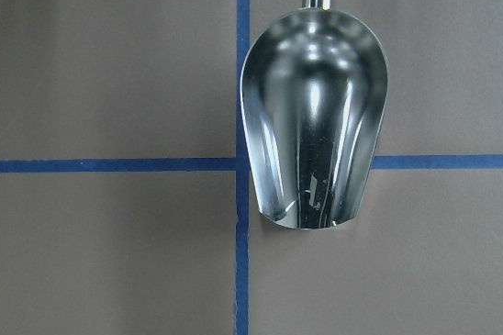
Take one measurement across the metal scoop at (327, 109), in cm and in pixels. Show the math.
True span ~ 9.6 cm
Endpoints: (240, 109), (384, 109)
Apparent span = 384 - 240 = 144 px
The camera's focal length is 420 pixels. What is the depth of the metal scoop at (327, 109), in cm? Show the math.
Depth = focal length * true span / apparent span = 420 * 9.6 / 144 = 28.0 cm
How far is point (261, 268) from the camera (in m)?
0.325
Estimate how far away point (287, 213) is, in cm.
30.8
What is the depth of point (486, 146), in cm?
31.2
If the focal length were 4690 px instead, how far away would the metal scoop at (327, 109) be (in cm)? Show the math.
Depth = focal length * true span / apparent span = 4690 * 9.6 / 144 = 312.7 cm
